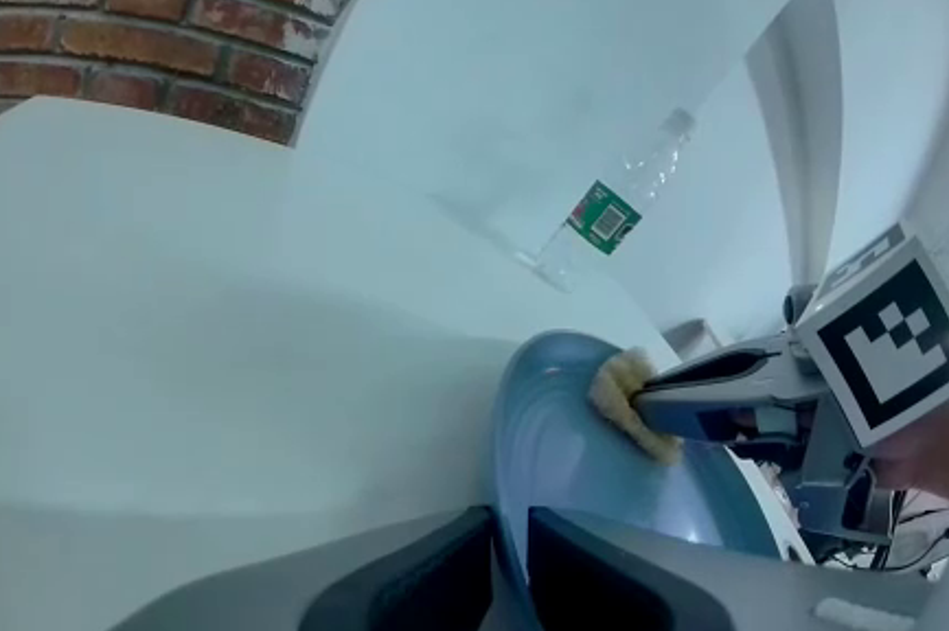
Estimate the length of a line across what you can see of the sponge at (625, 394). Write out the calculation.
Actual span ≈ 7.2 cm
Edge pixels: (612, 357), (645, 452)
Apparent span = √((645 - 612)² + (452 - 357)²) = 101 px
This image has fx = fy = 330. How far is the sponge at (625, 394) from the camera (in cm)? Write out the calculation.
Distance = focal length × actual span / apparent span = 330 × 7.2 / 101 = 23.5 cm
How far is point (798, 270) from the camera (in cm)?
163.0
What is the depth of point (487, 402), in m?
0.179
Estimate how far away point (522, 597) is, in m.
0.089
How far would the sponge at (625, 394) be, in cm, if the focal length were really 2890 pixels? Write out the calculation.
Distance = focal length × actual span / apparent span = 2890 × 7.2 / 101 = 206.0 cm
